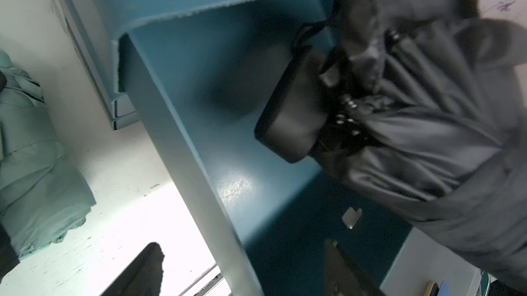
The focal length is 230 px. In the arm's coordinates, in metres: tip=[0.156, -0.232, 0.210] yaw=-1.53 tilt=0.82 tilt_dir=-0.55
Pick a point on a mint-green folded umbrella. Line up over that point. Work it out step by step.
Mint-green folded umbrella: pixel (23, 152)
Spot straight below the gripper: (244, 252)
Offset right in the image ≈ -0.110 m
Offset up in the image ≈ 0.046 m
Image right, in the arm's axes = (cos(yaw), sin(yaw)) = (cos(-1.53), sin(-1.53)) = (0.041, -0.999)
Image up, in the arm's axes = (-sin(yaw), cos(yaw)) = (0.999, 0.041)
Move = offset right × image right + offset up × image up = -0.110 × (0.041, -0.999) + 0.046 × (0.999, 0.041) = (0.041, 0.112) m
Goal = tip + move = (0.156, -0.232) + (0.041, 0.112) = (0.197, -0.120) m
Distance to move = √(0.041² + 0.112²) = 0.119 m
Lined up to begin with (within 0.02 m)? 0.119 ≥ 0.02, so no
